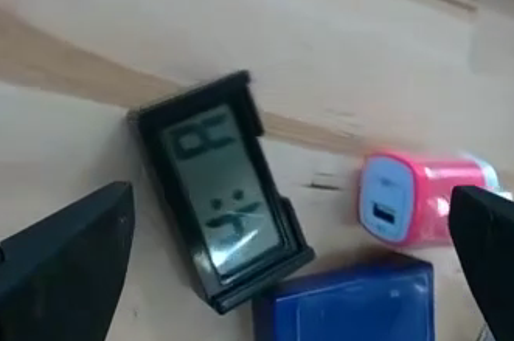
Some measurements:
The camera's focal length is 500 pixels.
The three-part move needed to put the fingertips on the blue block at (345, 326) is 22 millimetres right, 58 millimetres down and 29 millimetres forward.
The black clock at (219, 188) is positioned to the gripper's left.
The camera depth at the black clock at (219, 188) is 145 millimetres.
The gap from the gripper tips to the pink plug at (412, 194) is around 62 millimetres.
